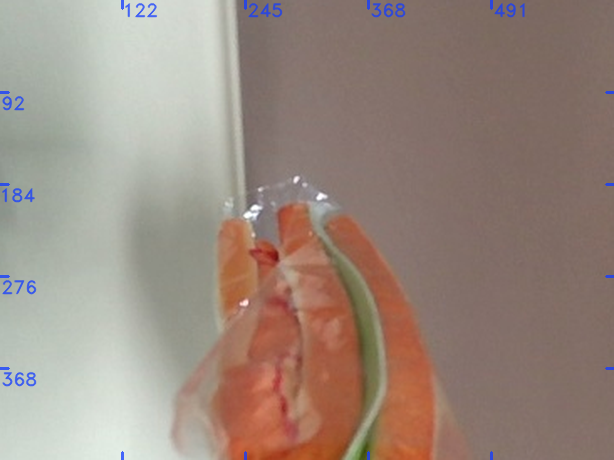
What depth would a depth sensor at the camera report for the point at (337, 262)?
around 5.4 inches
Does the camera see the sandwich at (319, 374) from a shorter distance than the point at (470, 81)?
yes
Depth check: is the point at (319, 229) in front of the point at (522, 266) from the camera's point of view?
yes
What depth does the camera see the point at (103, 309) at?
around 12.8 inches
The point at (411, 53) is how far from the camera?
around 14.4 inches
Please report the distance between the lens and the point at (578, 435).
around 15.8 inches
